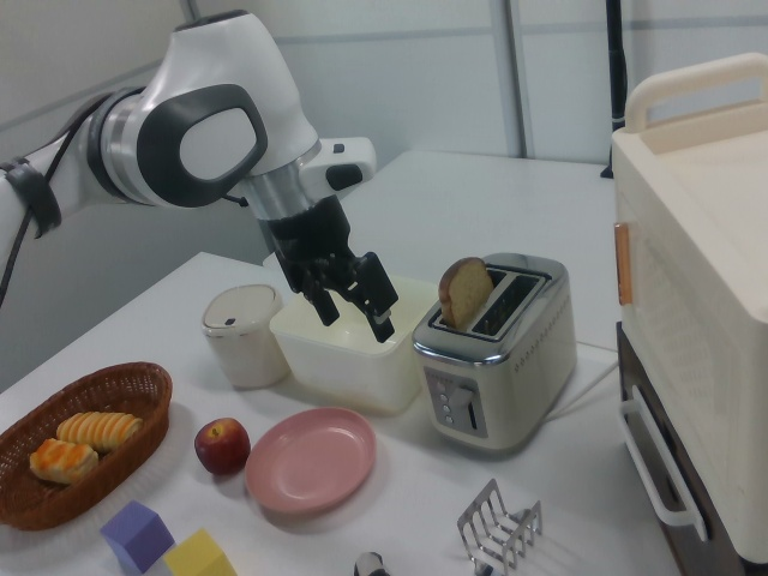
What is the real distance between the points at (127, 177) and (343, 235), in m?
0.212
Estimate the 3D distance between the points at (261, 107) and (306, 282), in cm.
21.3
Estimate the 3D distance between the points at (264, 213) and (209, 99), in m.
0.131
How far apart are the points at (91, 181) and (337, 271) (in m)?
0.240
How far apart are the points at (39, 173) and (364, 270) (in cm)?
29.5
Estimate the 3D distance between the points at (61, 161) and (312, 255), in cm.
23.5
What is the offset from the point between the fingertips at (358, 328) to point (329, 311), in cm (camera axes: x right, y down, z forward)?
-3.3, -1.8, 2.5
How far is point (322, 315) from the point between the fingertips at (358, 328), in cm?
4.7
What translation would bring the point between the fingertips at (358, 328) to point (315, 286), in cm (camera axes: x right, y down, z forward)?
-4.6, -4.6, -1.3
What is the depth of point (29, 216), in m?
0.605
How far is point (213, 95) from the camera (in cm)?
58.6
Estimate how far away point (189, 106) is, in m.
0.573
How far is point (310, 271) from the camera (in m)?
0.749
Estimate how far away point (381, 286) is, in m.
0.711
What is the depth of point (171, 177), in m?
0.573
